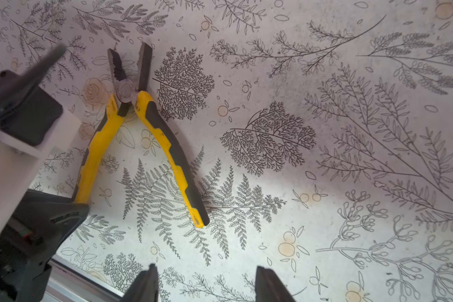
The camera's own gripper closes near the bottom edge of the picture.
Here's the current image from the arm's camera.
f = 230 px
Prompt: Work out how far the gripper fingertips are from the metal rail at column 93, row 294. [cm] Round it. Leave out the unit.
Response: 21

